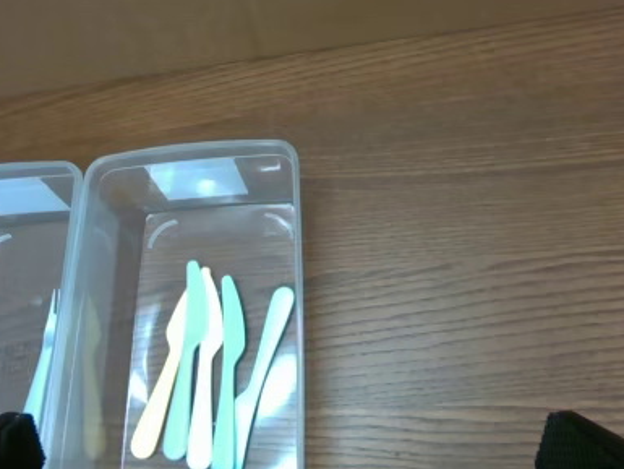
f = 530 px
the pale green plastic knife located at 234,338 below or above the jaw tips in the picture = above
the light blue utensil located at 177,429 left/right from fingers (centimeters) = left by 9.2
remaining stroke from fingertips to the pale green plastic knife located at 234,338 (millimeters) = 318
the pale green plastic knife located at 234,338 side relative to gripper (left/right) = left
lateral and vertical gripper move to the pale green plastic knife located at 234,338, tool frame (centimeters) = left by 4.5 / down by 20.2
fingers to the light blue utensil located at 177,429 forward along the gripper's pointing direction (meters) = 0.271
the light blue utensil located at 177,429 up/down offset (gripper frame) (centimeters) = down by 26.3
